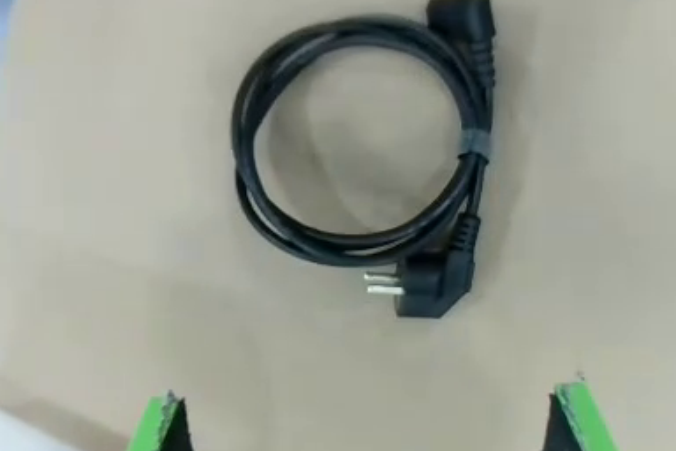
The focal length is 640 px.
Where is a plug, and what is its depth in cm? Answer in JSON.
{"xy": [430, 282], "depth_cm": 33.1}
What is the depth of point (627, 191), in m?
0.33
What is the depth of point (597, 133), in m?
0.33
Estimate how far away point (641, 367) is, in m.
0.33
